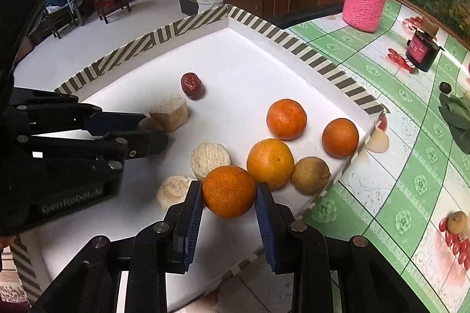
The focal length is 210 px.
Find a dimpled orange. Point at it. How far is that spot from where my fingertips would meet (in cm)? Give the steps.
Where the fingertips would meet: at (229, 191), depth ≈ 12.9 cm
Dimpled orange: at (229, 196), depth ≈ 10.6 cm
Ahead = object depth − fingertip depth = 10.6 − 12.9 = -2.3 cm
Right of the fingertips ≈ 0.0 cm
Down from the fingertips ≈ -0.4 cm
Straight-line distance = √(ahead² + right² + down²) = √((-2.3)² + 0.0² + (-0.4)²) = 2.3 cm
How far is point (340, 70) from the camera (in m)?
0.17
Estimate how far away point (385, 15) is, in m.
0.33
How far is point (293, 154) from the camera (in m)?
0.16
